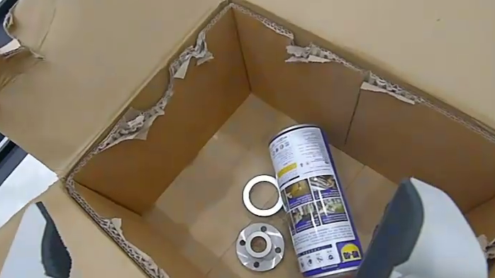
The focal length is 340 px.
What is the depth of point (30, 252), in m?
0.092
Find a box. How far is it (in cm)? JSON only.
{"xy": [427, 27], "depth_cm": 25.7}
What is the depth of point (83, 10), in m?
0.288
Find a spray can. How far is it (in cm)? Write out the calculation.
Position in the image: (310, 210)
Endpoints: (289, 229), (349, 211)
Apparent size = √((349 - 289)² + (229 - 211)²) = 63 px
Real size ≈ 6.2 cm
Depth = focal length · real size / apparent size = 340 · 6.2 / 63 = 33.5 cm
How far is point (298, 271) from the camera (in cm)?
37.8
